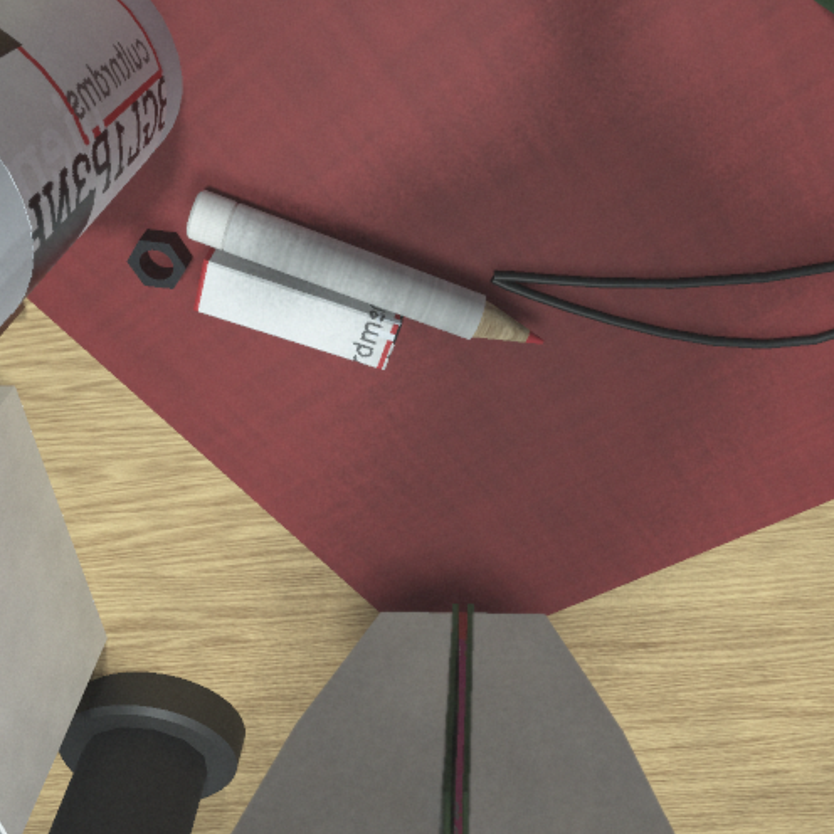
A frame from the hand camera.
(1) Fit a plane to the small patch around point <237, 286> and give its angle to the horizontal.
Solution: ~0°
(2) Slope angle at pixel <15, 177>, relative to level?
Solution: ~89°
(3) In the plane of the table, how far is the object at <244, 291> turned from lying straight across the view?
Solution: ~19°
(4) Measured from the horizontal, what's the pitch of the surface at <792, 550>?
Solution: ~0°
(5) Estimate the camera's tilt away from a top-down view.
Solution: ~38°
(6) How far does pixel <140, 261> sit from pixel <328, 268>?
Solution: ~6 cm
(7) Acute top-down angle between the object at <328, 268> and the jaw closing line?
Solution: ~23°
